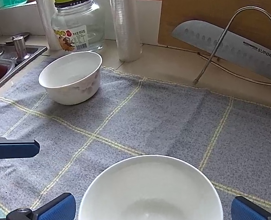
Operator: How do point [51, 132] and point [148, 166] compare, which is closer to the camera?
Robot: point [148, 166]
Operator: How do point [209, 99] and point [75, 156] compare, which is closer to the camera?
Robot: point [75, 156]
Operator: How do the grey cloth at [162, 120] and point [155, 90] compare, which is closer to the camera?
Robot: grey cloth at [162, 120]
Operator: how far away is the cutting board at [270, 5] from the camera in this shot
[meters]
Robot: 0.291
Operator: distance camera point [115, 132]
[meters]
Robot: 0.336
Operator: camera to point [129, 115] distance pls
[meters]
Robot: 0.360
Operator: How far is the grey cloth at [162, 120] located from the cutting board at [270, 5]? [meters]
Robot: 0.236
